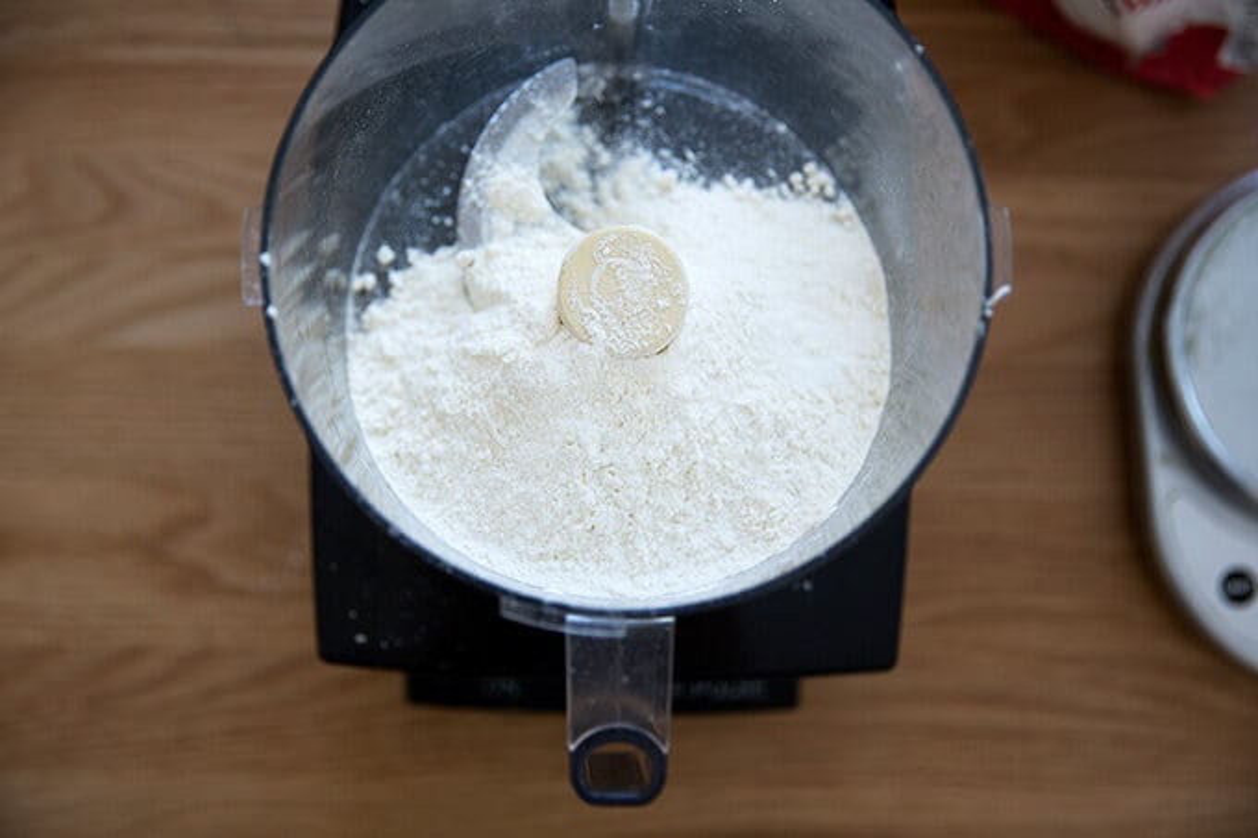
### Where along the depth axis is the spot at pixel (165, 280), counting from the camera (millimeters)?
653 mm.

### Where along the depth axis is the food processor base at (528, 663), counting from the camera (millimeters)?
596 mm.

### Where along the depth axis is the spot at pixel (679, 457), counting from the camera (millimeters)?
553 mm.

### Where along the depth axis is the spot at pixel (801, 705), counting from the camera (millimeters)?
654 mm.

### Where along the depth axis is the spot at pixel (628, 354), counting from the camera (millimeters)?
548 mm.

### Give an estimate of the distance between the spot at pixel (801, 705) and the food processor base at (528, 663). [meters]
0.119 m.

